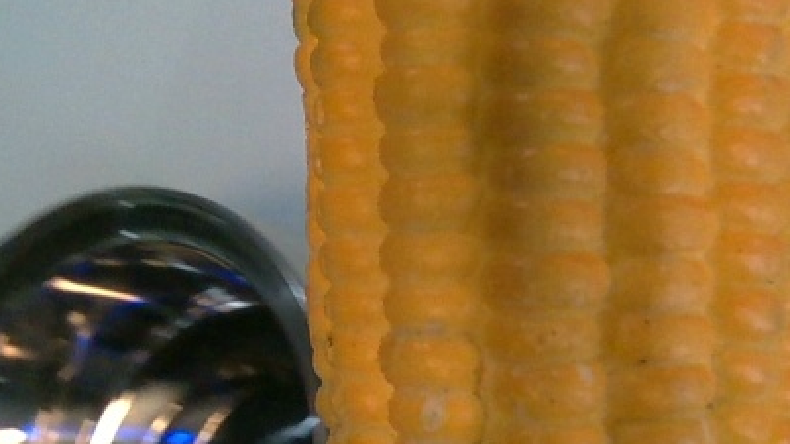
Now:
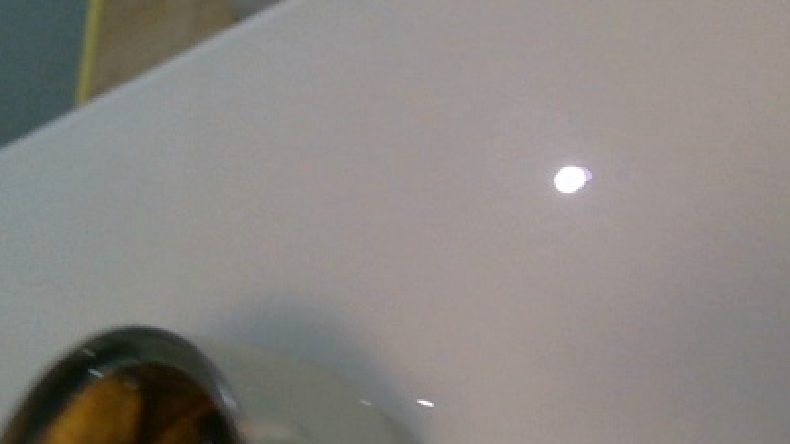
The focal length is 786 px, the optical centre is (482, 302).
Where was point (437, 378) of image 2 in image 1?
hidden
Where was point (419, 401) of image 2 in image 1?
hidden
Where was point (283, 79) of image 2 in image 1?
out of view
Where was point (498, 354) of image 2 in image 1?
hidden
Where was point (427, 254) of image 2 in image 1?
hidden
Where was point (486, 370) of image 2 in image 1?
hidden
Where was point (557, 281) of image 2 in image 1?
out of view
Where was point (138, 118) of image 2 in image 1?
out of view
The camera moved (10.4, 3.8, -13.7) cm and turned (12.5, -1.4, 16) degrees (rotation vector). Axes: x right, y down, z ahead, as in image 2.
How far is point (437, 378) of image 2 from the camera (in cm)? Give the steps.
In image 1: hidden, so can't triangulate
Depth by eye ≈ 48.3 cm
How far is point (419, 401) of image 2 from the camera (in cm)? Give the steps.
In image 1: hidden, so can't triangulate
Depth by eye ≈ 48.3 cm
